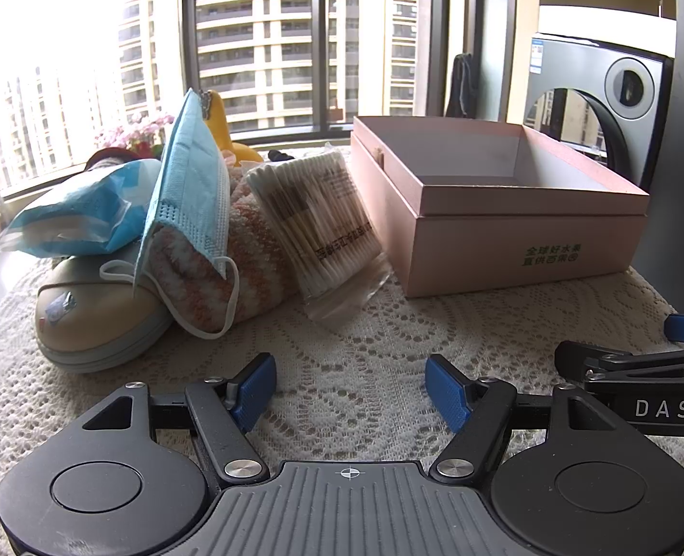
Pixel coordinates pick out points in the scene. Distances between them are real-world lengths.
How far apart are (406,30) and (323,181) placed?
1.994 m

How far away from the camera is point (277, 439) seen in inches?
5.34

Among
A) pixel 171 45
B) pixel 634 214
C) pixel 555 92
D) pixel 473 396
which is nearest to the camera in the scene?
pixel 473 396

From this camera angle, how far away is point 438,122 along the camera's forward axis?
0.331 meters

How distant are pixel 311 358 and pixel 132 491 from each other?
12.7 cm

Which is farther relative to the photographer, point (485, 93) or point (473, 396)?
point (485, 93)

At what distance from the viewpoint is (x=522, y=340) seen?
0.578 ft

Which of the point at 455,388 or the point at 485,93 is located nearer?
the point at 455,388

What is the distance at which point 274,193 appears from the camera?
0.582 ft

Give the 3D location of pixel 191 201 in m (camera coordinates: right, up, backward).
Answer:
(-0.068, 0.034, -0.149)

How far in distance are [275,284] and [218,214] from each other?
0.048m

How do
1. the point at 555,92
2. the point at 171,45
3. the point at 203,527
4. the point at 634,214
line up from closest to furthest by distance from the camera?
the point at 203,527 < the point at 634,214 < the point at 555,92 < the point at 171,45

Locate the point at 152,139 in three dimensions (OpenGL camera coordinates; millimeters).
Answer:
(-878, 637, -1412)

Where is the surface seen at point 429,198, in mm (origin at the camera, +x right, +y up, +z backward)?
(43, 39, -172)

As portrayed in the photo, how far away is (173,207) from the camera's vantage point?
134 mm

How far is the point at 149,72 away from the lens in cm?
149.1

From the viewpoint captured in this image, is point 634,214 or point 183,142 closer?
point 183,142

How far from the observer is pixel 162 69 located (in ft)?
4.927

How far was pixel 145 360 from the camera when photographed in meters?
0.167

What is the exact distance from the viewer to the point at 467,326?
0.187 metres

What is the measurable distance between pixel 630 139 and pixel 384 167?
3.122 ft

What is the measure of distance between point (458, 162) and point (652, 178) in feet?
2.626

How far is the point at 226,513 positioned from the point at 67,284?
177 millimetres
